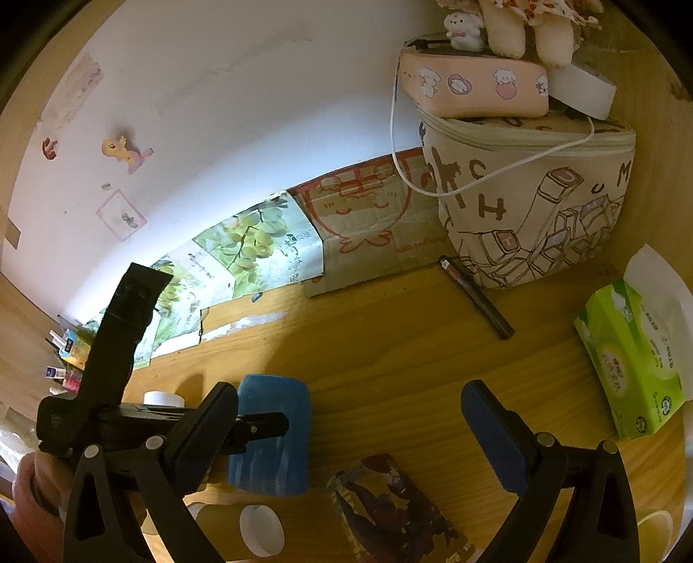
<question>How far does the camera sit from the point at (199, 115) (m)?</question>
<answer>0.186 m</answer>
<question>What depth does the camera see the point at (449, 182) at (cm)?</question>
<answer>19.4 cm</answer>
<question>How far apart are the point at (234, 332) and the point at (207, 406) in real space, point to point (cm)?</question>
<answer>27.1 cm</answer>
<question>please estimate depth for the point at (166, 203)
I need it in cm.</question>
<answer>26.0 cm</answer>
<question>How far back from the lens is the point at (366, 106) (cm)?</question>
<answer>20.8 cm</answer>
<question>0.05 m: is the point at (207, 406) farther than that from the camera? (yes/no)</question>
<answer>Yes</answer>
